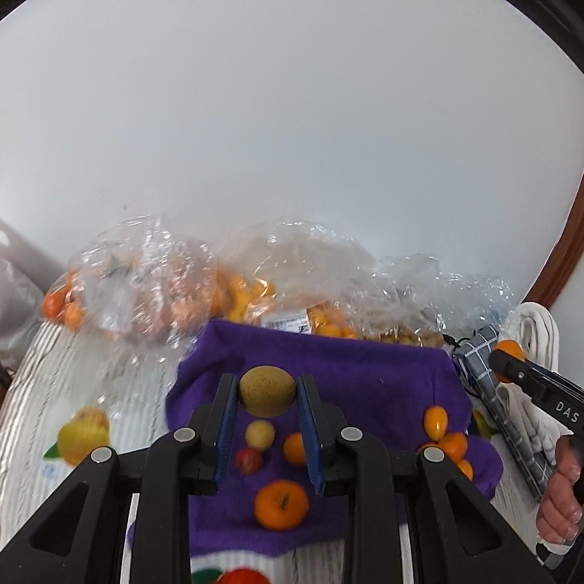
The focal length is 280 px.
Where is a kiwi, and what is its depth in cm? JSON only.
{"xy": [267, 390], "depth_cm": 11.1}
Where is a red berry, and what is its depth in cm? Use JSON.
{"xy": [249, 461], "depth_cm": 20.2}
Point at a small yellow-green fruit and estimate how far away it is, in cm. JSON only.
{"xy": [259, 432], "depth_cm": 22.0}
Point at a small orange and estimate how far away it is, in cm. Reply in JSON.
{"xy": [282, 502], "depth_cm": 16.7}
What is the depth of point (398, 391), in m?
0.308
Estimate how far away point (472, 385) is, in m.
0.336
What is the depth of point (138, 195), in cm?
31.5
